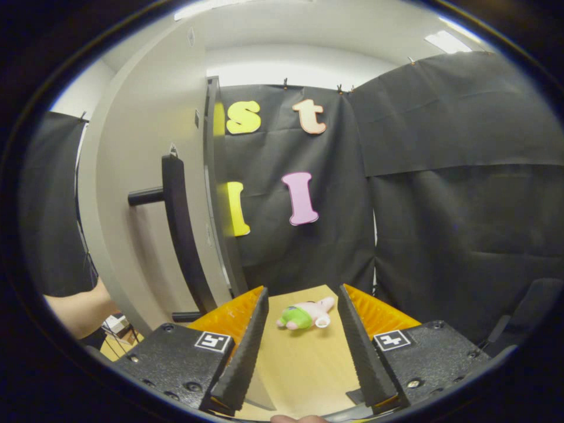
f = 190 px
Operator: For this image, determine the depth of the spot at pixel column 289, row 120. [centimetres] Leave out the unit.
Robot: 99.4
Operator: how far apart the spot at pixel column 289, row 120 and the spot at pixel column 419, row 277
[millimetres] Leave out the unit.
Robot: 1257
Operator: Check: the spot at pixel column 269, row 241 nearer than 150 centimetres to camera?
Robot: Yes
